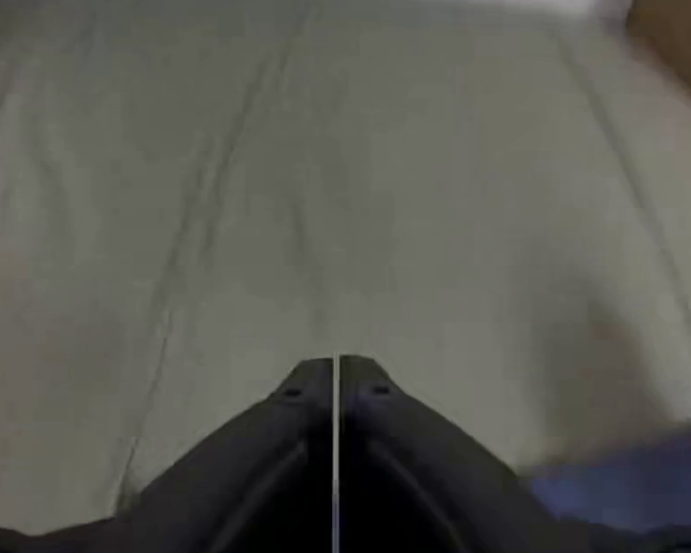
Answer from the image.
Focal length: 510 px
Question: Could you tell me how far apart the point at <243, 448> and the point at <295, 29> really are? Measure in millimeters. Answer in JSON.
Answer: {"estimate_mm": 821}

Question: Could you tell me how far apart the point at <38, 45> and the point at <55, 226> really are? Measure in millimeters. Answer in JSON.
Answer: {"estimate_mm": 467}

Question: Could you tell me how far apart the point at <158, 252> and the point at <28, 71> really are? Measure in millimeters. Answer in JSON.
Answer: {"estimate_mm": 452}

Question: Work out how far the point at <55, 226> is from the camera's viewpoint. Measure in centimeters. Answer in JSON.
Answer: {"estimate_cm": 43.6}

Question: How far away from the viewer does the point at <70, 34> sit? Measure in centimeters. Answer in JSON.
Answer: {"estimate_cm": 70.8}

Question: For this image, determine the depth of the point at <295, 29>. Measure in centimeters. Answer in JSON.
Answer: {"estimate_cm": 77.3}

